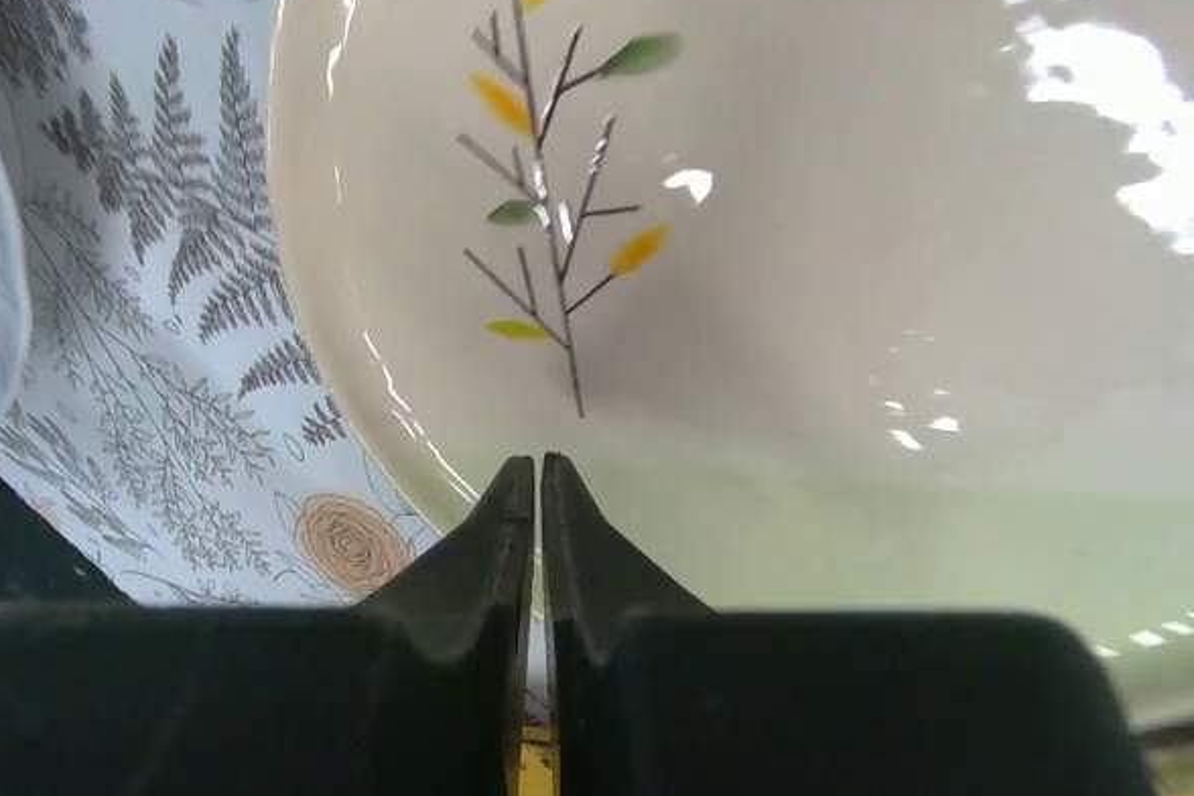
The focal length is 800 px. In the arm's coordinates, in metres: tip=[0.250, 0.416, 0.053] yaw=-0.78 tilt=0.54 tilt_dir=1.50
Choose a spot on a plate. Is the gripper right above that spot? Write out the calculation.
Plate: pixel (768, 197)
Where the gripper would land: (579, 414)
Offset right in the picture: about 0.033 m
Offset up in the picture: about 0.049 m
Picture right, in the arm's axes = (cos(yaw), sin(yaw)) = (cos(-0.78), sin(-0.78)) = (0.711, -0.703)
Picture up, in the arm's axes = (-sin(yaw), cos(yaw)) = (0.703, 0.711)
Move = offset right * picture right + offset up * picture up = 0.033 * (0.711, -0.703) + 0.049 * (0.703, 0.711) = (0.058, 0.012) m
New position = tip + move = (0.250, 0.416) + (0.058, 0.012) = (0.308, 0.428) m
Distance to move = sqrt(0.058^2 + 0.012^2) = 0.059 m
Lined up (within 0.02 m)? 0.059 >= 0.02, so no
